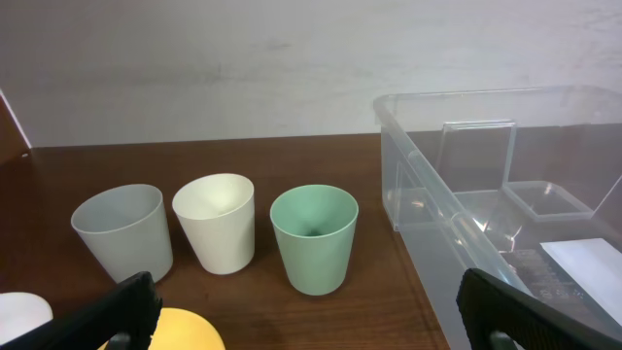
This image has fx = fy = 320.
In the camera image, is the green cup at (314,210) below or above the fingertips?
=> above
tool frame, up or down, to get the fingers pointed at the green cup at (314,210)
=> down
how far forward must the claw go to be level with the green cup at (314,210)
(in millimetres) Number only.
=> 202
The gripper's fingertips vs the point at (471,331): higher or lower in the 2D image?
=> higher
